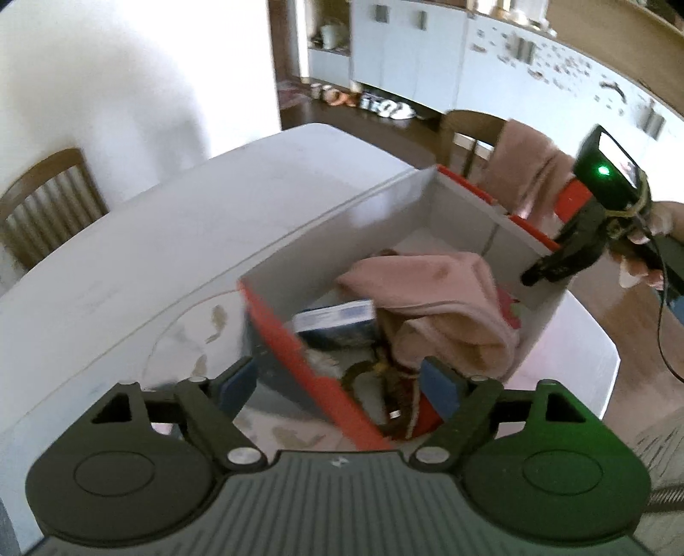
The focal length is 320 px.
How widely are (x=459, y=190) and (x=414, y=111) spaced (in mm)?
2243

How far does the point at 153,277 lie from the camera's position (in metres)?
0.405

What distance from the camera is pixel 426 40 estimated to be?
1.610 m

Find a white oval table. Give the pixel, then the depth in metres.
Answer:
(150, 257), 0.428 metres

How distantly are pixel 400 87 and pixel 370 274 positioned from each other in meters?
2.326

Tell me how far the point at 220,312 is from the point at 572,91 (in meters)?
1.903

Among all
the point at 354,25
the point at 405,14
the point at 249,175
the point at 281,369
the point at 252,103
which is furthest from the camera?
the point at 354,25

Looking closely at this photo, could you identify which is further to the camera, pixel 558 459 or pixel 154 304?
pixel 154 304

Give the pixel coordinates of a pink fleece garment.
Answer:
(432,295)

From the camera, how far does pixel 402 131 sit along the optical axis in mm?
2137

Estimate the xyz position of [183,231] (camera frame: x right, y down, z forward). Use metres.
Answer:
(-0.245, -0.084, 0.458)

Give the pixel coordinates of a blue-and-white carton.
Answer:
(334,319)

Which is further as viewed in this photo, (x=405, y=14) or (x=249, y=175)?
(x=405, y=14)

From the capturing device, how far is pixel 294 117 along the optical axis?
2310mm

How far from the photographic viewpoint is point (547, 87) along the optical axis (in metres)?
1.223

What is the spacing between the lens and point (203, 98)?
1.036m

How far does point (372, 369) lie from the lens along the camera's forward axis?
0.956 feet

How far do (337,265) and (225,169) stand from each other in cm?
34.7

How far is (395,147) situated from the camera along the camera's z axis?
6.542ft

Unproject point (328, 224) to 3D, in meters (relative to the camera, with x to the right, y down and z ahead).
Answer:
(-0.010, -0.059, 0.309)

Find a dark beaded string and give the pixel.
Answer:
(393, 385)
